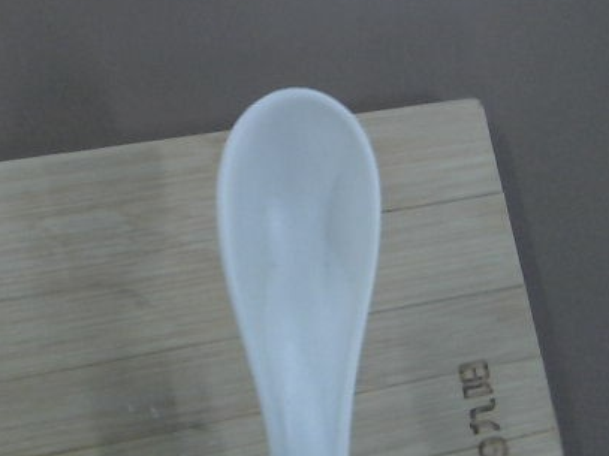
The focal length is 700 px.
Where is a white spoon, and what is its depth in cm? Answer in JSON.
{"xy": [298, 183], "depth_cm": 17.5}
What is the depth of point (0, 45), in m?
0.246
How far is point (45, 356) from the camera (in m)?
0.205
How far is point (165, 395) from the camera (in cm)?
20.7
